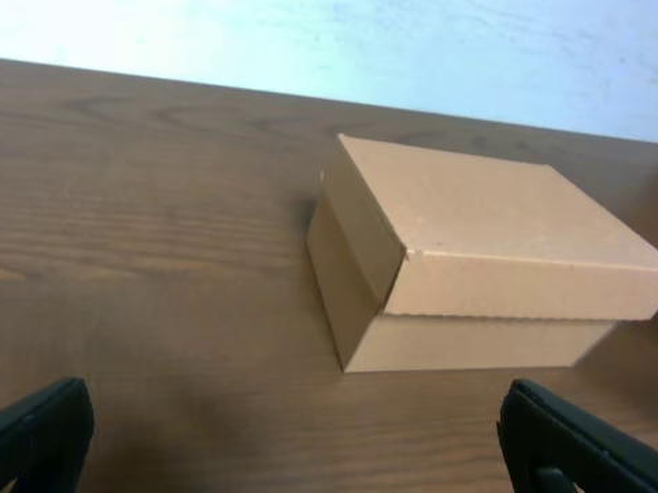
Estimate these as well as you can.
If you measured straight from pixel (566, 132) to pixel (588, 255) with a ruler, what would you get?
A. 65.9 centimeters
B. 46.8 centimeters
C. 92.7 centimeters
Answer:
A.
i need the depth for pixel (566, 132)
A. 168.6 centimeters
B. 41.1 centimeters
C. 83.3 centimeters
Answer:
C.
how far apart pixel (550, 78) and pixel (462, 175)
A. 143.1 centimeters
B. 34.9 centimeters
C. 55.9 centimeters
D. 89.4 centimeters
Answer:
C.
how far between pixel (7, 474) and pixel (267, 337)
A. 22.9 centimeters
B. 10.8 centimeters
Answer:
A.
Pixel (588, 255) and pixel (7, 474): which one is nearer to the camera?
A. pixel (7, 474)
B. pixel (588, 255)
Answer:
A.
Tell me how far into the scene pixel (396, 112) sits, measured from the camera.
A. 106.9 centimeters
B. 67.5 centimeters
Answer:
B.
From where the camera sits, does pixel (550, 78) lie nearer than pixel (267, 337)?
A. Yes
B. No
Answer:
B.
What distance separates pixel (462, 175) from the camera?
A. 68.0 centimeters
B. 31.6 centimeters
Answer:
B.
